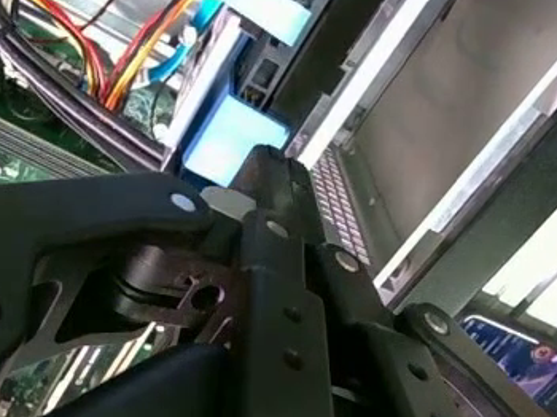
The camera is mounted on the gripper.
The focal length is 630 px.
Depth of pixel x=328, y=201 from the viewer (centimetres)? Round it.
Around 27 centimetres.

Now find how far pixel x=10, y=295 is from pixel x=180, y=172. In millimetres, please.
Somewhere around 129 millimetres.

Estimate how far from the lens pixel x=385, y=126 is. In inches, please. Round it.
13 inches or so.

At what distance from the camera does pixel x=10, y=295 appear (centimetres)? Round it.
I'd say 7 centimetres.

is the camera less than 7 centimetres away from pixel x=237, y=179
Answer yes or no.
no

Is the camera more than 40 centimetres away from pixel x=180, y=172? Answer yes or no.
no

